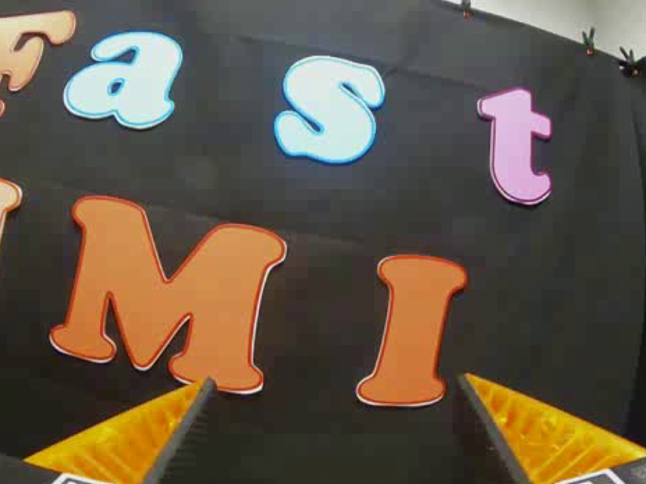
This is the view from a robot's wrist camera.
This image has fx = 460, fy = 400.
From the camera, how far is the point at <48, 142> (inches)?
Looks like 29.3 inches.

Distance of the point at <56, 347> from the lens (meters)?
It's roughly 0.658 meters from the lens.

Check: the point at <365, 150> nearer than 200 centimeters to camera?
yes

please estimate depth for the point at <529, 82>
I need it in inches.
37.3 inches.

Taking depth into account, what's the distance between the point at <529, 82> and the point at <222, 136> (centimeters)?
72.9 centimeters

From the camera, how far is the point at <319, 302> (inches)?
About 28.7 inches from the camera.

